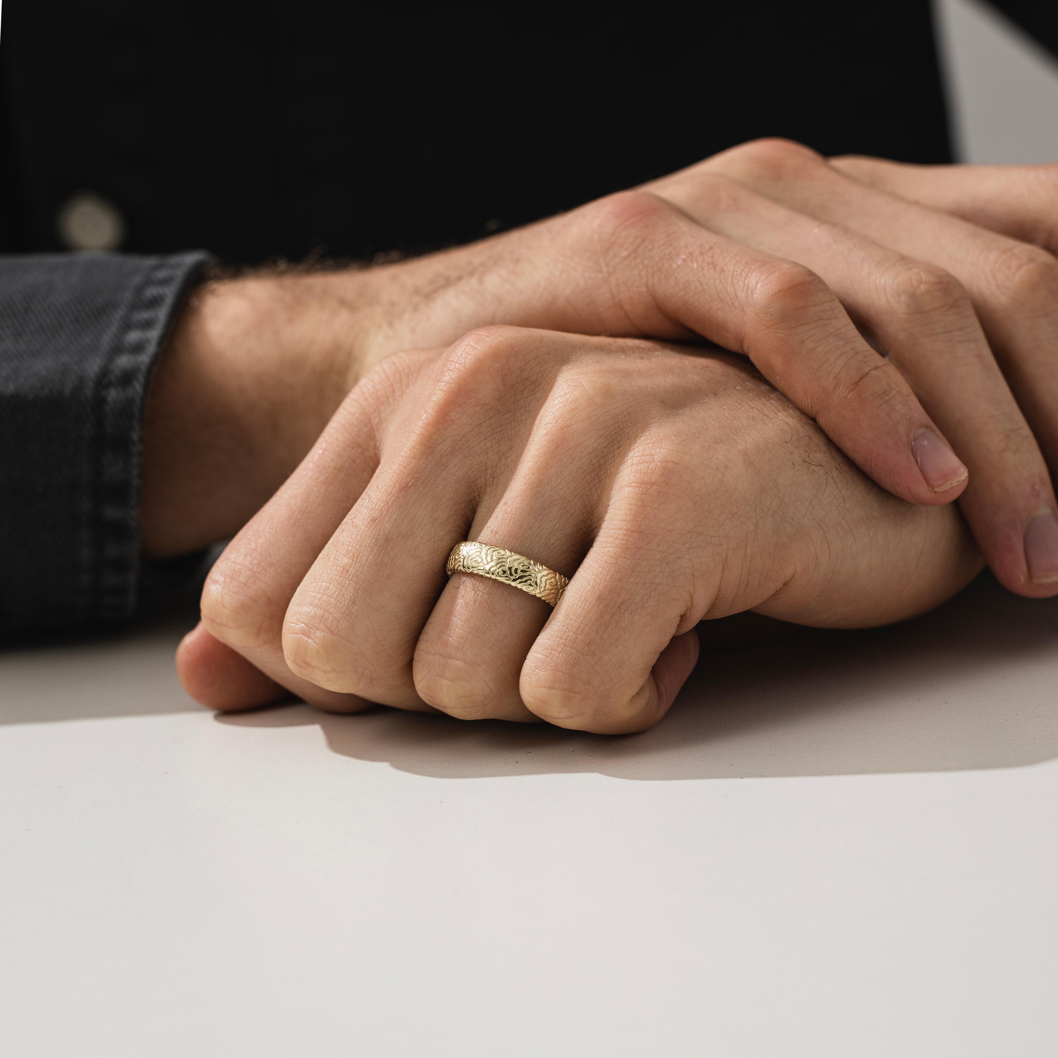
From one end to the other, the gold ring at <507, 569> is roughly 21 millimetres.
Relative to the camera, the gold ring at <507, 569> sits at a depth of 278 millimetres.
